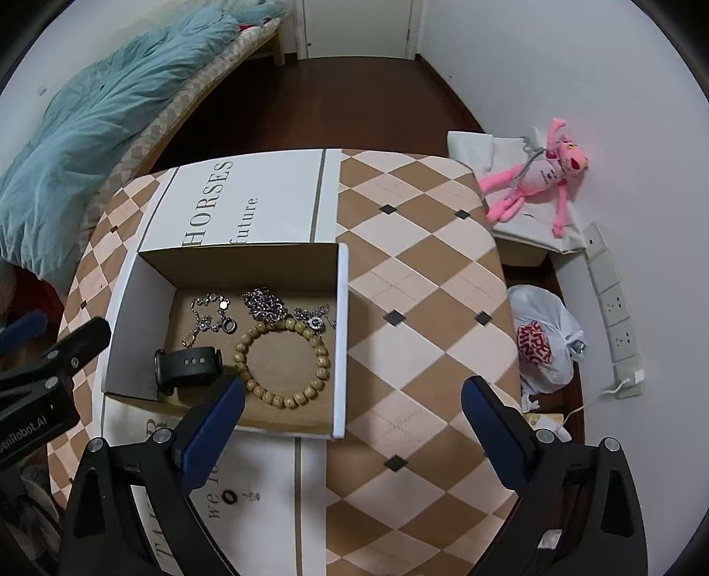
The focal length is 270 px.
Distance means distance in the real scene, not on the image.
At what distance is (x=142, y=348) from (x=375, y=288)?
0.215m

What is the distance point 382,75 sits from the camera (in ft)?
4.422

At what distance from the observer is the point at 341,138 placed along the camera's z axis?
3.335 feet

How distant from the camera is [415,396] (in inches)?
8.04

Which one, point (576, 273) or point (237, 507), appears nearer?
point (237, 507)

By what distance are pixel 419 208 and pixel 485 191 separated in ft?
1.547

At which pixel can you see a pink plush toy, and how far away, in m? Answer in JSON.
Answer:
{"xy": [536, 177], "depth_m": 0.554}

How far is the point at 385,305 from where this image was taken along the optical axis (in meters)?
0.234

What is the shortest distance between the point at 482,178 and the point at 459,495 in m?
0.756

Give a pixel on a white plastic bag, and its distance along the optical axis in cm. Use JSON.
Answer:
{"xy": [543, 350], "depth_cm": 47.8}

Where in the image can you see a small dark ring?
(228, 496)

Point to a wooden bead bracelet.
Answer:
(283,359)

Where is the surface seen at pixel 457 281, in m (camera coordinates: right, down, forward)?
(0.099, -0.019, 0.244)

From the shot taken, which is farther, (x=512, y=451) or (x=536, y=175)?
(x=536, y=175)

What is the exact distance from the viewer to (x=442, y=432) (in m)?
0.192

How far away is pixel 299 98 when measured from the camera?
1.190 meters

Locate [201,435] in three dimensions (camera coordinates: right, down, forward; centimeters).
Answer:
(-4.7, 4.2, 6.9)

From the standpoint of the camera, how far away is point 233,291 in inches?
9.26

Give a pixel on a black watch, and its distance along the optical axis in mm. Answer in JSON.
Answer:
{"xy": [188, 365], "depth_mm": 156}

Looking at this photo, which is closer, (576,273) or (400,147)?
(576,273)

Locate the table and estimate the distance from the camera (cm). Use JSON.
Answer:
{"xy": [421, 274], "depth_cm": 24.6}

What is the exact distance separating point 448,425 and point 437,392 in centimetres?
3.0

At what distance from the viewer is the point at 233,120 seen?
1.111m
